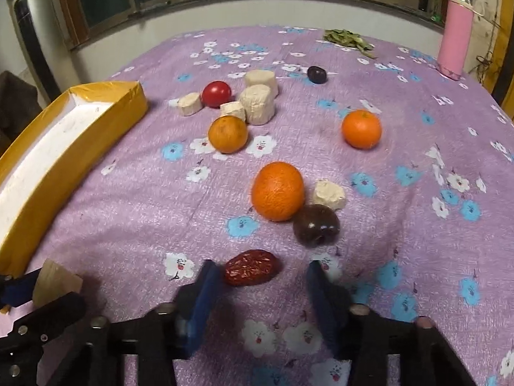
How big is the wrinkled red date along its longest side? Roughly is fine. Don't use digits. three centimetres
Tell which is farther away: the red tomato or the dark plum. the red tomato
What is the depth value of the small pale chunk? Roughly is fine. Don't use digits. fourteen centimetres
